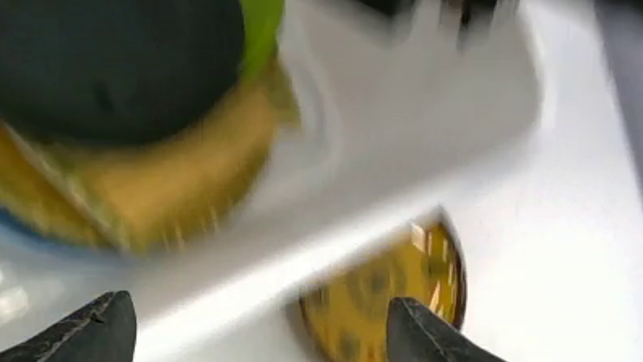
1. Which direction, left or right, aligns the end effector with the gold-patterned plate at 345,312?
Right.
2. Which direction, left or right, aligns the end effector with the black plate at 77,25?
Left.
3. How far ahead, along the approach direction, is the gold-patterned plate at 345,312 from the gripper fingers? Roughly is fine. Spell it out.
One hundred fifty millimetres.
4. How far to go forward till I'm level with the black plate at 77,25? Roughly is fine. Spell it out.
One hundred forty millimetres.
